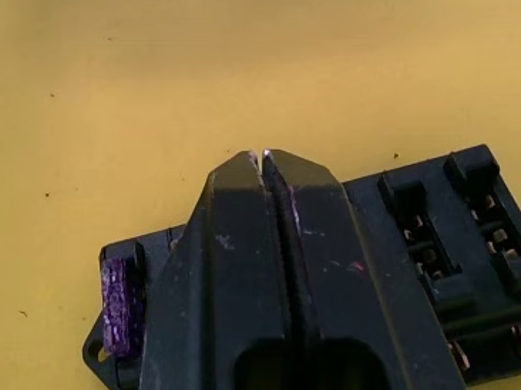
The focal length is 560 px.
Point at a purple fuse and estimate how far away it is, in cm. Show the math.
Position in the image: (121, 293)
Opposite edges: (122, 259), (124, 357)
Apparent span = sqrt((124 - 122)^2 + (357 - 259)^2) = 98 px
Physical span: about 2.0 cm
Distance from the camera = focal length * physical span / apparent span = 560 * 2.0 / 98 = 11.4 cm
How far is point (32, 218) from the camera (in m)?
0.16
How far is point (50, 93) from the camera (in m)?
0.19
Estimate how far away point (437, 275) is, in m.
0.12
